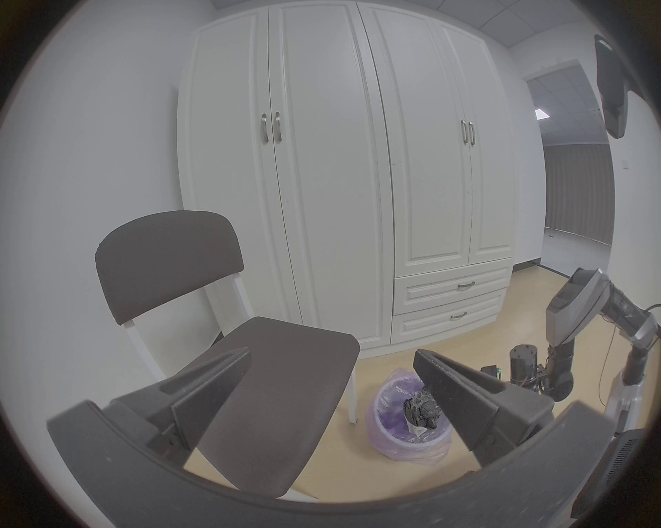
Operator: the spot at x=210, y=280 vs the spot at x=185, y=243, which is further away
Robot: the spot at x=210, y=280
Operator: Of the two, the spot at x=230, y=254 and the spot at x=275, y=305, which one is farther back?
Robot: the spot at x=275, y=305
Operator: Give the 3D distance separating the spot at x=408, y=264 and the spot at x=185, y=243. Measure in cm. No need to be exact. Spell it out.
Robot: seventy-six centimetres
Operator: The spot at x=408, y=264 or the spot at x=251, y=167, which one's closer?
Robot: the spot at x=251, y=167
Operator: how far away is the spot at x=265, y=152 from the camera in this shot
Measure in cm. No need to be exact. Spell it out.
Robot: fifty-three centimetres
